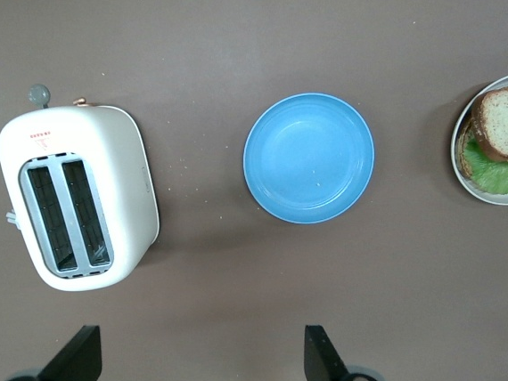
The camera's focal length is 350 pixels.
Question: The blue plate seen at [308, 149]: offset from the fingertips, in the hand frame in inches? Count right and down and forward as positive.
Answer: (5.5, -4.4, 15.2)

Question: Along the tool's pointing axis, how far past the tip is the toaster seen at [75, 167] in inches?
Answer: 10.6

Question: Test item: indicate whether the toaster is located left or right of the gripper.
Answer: left

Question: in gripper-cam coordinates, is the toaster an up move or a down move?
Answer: up

